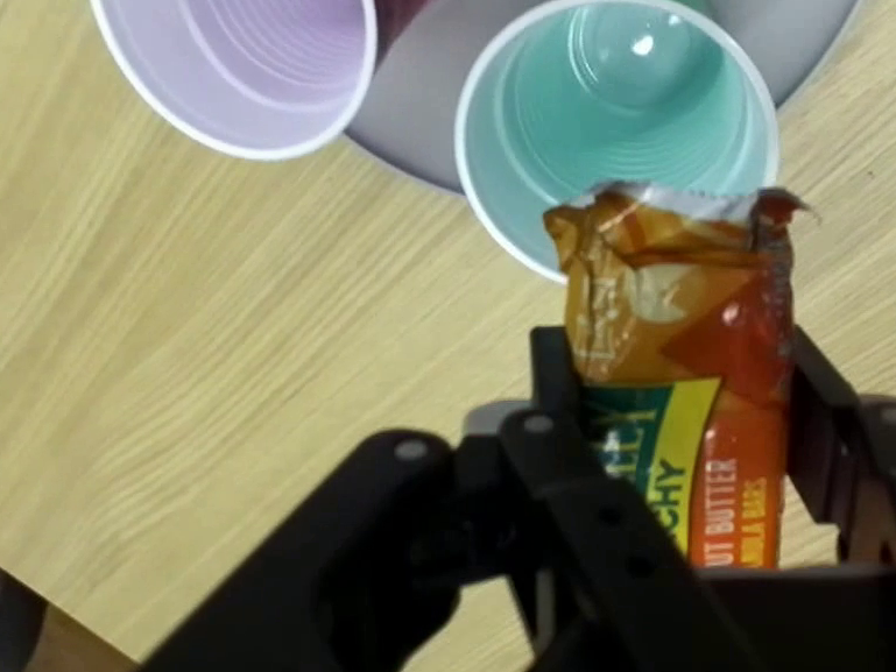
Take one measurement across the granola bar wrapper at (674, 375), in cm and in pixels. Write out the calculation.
Actual span ~ 3.7 cm
Edge pixels: (577, 371), (789, 380)
Apparent span = sqrt((789 - 577)**2 + (380 - 371)**2) = 212 px
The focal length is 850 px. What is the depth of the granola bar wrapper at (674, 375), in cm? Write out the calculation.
Depth = focal length * actual span / apparent span = 850 * 3.7 / 212 = 14.8 cm
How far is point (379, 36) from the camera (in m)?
0.243
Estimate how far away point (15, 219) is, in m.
0.469
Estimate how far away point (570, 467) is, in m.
0.116
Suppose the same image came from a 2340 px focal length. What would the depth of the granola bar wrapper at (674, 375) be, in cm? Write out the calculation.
Depth = focal length * actual span / apparent span = 2340 * 3.7 / 212 = 40.8 cm
